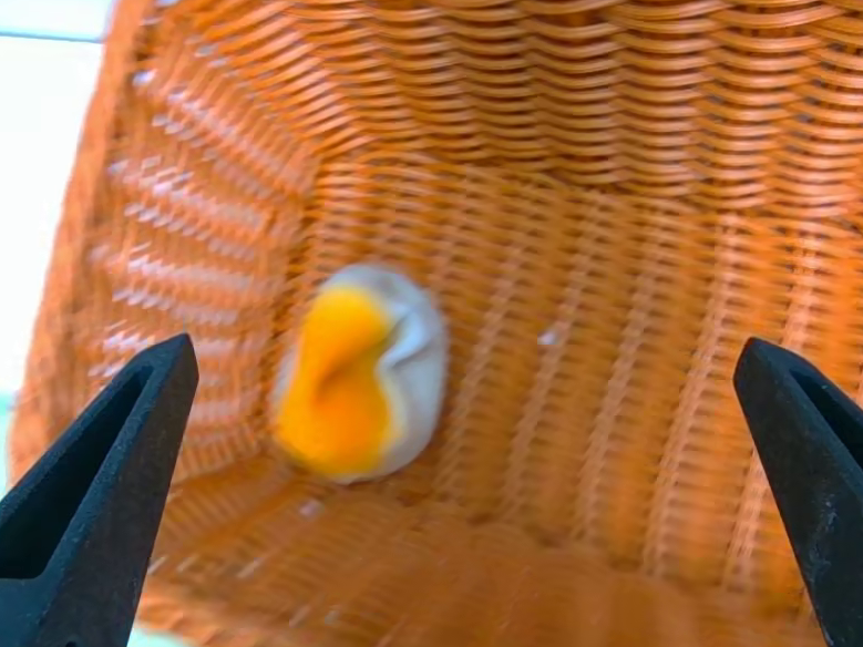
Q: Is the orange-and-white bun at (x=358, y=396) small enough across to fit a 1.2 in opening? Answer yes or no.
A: no
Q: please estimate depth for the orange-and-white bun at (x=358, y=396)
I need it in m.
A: 0.232 m
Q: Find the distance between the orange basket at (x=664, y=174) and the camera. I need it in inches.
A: 8.9 in
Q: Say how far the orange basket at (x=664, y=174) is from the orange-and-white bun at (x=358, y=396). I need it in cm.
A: 12.0 cm
